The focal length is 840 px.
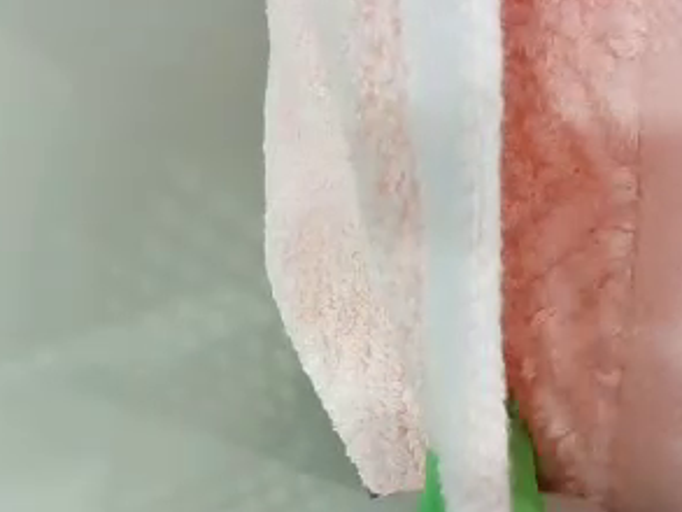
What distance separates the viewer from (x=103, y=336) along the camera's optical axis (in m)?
0.492

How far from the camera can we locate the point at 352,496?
1.805 feet

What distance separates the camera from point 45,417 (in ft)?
1.633

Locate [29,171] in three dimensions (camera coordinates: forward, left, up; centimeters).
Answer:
(46.0, 18.0, 4.7)

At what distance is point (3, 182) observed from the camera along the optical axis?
0.458m

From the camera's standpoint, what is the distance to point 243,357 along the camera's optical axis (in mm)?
511

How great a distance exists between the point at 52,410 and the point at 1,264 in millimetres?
96

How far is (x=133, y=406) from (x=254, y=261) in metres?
0.119

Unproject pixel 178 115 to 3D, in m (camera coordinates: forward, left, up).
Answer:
(0.468, 0.093, 0.079)

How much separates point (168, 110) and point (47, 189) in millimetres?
84

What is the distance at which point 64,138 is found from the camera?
1.506ft

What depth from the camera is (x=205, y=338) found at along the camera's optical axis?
0.504 m

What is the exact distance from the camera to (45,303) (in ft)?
1.576

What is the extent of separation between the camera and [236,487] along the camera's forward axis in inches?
20.99

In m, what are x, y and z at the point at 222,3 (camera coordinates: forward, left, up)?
(0.456, 0.069, 0.141)

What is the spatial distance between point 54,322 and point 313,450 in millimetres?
182
